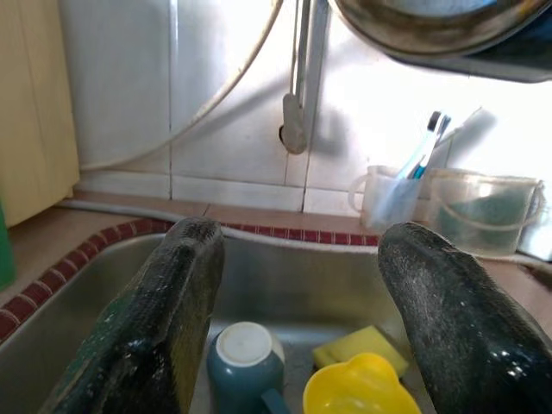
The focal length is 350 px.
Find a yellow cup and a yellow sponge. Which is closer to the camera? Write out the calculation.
Yellow cup: at (362, 393), depth ≈ 35.5 cm
Yellow sponge: at (359, 346), depth ≈ 43.6 cm
Depths: 35.5 < 43.6
Closer to the camera: yellow cup
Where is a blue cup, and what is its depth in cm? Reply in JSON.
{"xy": [244, 358], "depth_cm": 32.5}
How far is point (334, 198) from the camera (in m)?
0.504
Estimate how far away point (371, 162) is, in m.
0.487
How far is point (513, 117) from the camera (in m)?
0.462
